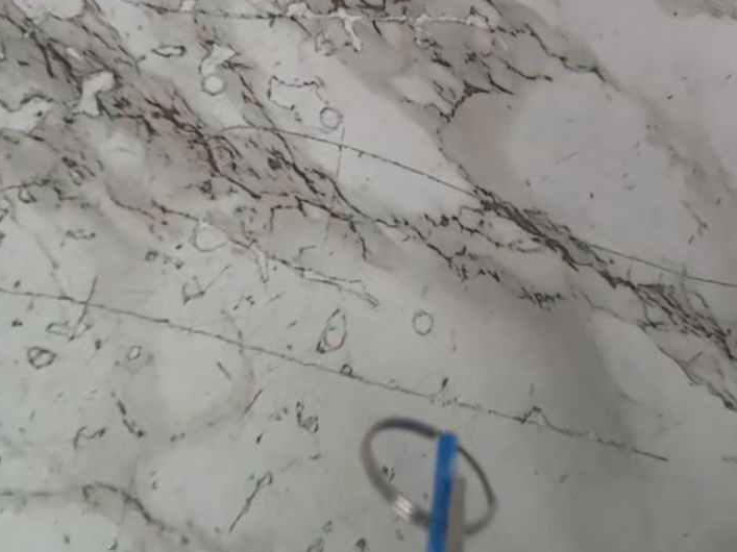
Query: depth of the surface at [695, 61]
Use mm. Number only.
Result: 200
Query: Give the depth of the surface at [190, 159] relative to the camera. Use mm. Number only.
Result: 170
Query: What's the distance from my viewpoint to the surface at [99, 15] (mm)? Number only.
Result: 170
